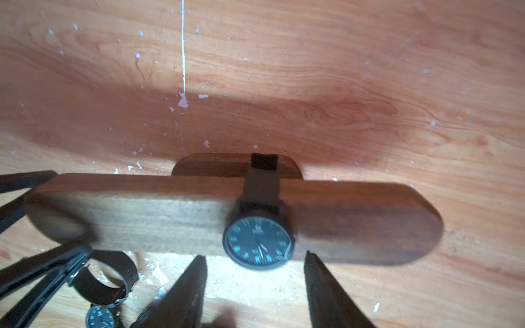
What two moves in the plane at right angles to the fingers would put the TCP in line with the bar at 142,216? Measure in centimeters. Return JSON. Positive means right and up.
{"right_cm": -7.1, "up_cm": 0.9}
What planar nudge makes the fingers point straight at the black watch at 258,242? Measure in centimeters. Return JSON. Use signs: + is right and up.
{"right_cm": 0.0, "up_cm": 0.4}
Tell me the distance from the viewpoint to the bar at 142,216. Measure in centimeters. Return JSON.
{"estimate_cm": 11.2}
